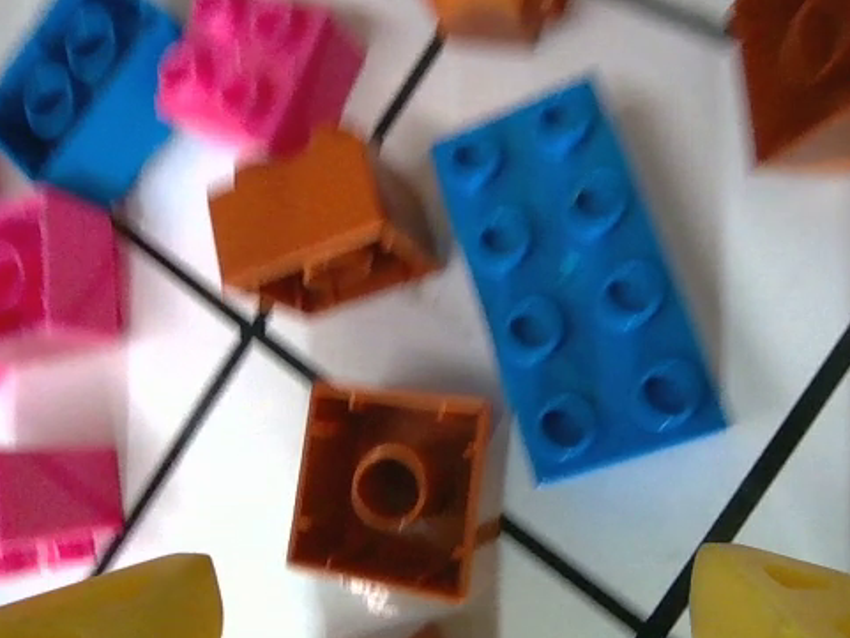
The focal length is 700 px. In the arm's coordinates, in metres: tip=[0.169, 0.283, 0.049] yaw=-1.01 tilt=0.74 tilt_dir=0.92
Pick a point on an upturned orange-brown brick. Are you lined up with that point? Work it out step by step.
Upturned orange-brown brick: at (387, 490)
Where the gripper would land if lowered vertically: (505, 562)
Error right in the image ≈ -0.019 m
Error up in the image ≈ 0.012 m
Image right, in the arm's axes = (cos(yaw), sin(yaw)) = (cos(-1.01), sin(-1.01)) = (0.532, -0.847)
Image up, in the arm's axes = (-sin(yaw), cos(yaw)) = (0.847, 0.532)
Move = error right * image right + error up * image up = -0.019 * (0.532, -0.847) + 0.012 * (0.847, 0.532) = (0.000, 0.022) m
Target = tip + move = (0.169, 0.283) + (0.000, 0.022) = (0.169, 0.305) m
Length of the move = sqrt(0.000^2 + 0.022^2) = 0.022 m
Lined up (within 0.02 m)? 0.022 >= 0.02, so no
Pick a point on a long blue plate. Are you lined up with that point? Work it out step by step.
Long blue plate: at (578, 276)
Where the gripper would land if lowered vertically: (505, 562)
Error right in the image ≈ 0.018 m
Error up in the image ≈ 0.045 m
Image right, in the arm's axes = (cos(yaw), sin(yaw)) = (cos(-1.01), sin(-1.01)) = (0.532, -0.847)
Image up, in the arm's axes = (-sin(yaw), cos(yaw)) = (0.847, 0.532)
Move = error right * image right + error up * image up = 0.018 * (0.532, -0.847) + 0.045 * (0.847, 0.532) = (0.048, 0.009) m
Target = tip + move = (0.169, 0.283) + (0.048, 0.009) = (0.217, 0.292) m
Length of the move = sqrt(0.048^2 + 0.009^2) = 0.049 m
Lined up (within 0.02 m)? 0.049 >= 0.02, so no
